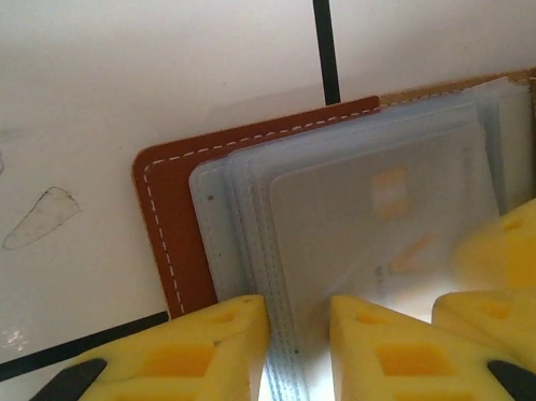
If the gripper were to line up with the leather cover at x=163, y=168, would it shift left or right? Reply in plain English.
Aligning the TCP with the leather cover at x=163, y=168 requires a shift to the left.

